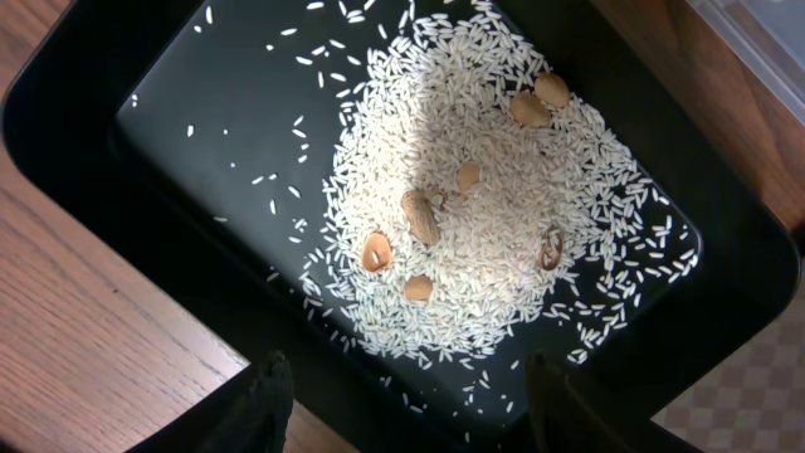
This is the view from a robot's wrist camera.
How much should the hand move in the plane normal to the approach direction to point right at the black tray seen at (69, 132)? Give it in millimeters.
left 139mm / up 34mm
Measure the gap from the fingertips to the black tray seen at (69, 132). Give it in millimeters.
173mm
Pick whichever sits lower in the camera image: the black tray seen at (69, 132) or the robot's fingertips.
the robot's fingertips
